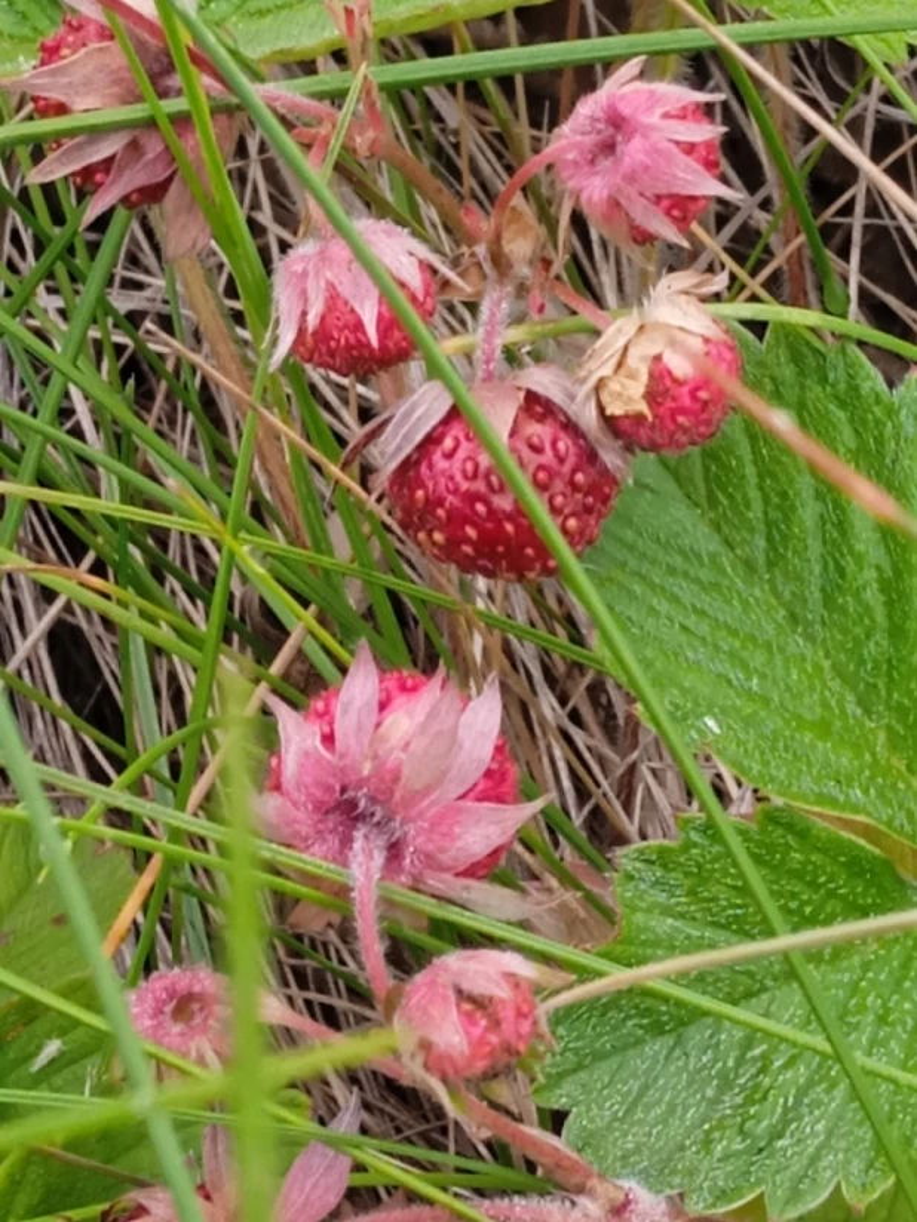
Width of the unripe pink berry at <395, 776> please. Answer: 1.3 cm.
Find the true width of the red strawberry at <482, 499>. Answer: 1.2 cm.
Let me know the depth of the red stem at <520, 183>. Answer: 12.2 cm.
